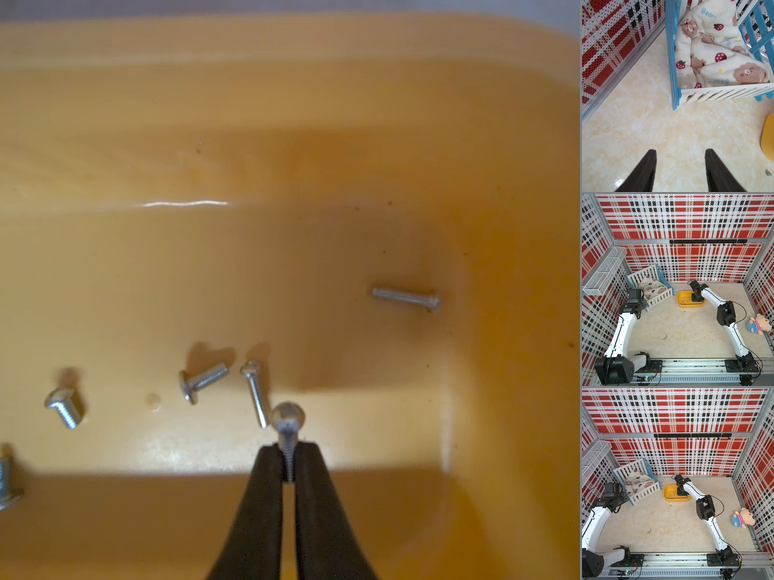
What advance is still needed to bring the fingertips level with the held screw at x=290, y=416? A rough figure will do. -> Still 2 centimeters.
